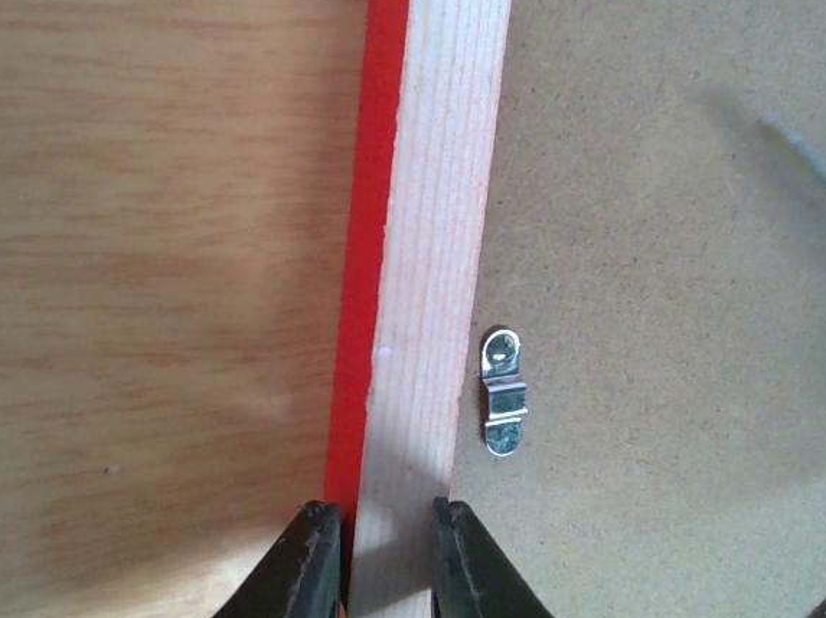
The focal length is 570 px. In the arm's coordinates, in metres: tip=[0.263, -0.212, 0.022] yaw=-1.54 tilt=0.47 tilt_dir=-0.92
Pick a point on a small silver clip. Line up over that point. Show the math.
Small silver clip: pixel (506, 388)
Spot straight below the gripper: (385, 532)
Offset right in the image: about 0.027 m
Offset up in the image: about 0.020 m
Image right, in the arm's axes = (cos(yaw), sin(yaw)) = (cos(-1.54), sin(-1.54)) = (0.031, -1.000)
Image up, in the arm's axes = (-sin(yaw), cos(yaw)) = (1.000, 0.031)
Move = offset right * image right + offset up * image up = 0.027 * (0.031, -1.000) + 0.020 * (1.000, 0.031) = (0.021, -0.026) m
Target = tip + move = (0.263, -0.212) + (0.021, -0.026) = (0.284, -0.238) m
Length of the move = sqrt(0.021^2 + (-0.026)^2) = 0.033 m
Already lined up (within 0.02 m)? 0.033 >= 0.02, so no
